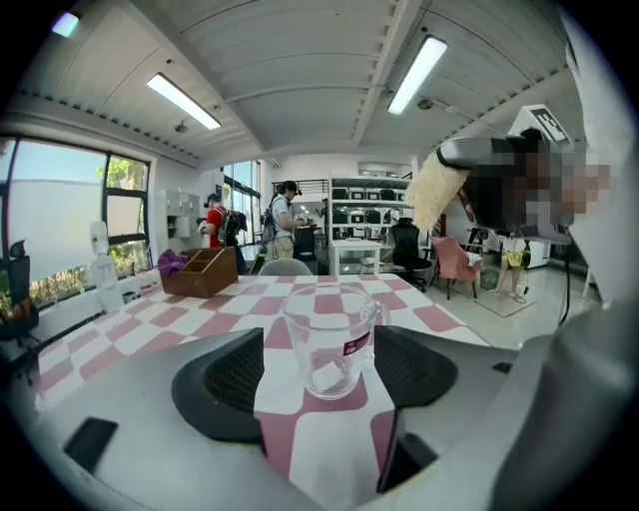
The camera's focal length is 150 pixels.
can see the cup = Yep.
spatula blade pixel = Not in the image.
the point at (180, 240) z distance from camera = 7 feet.
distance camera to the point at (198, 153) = 8 feet.
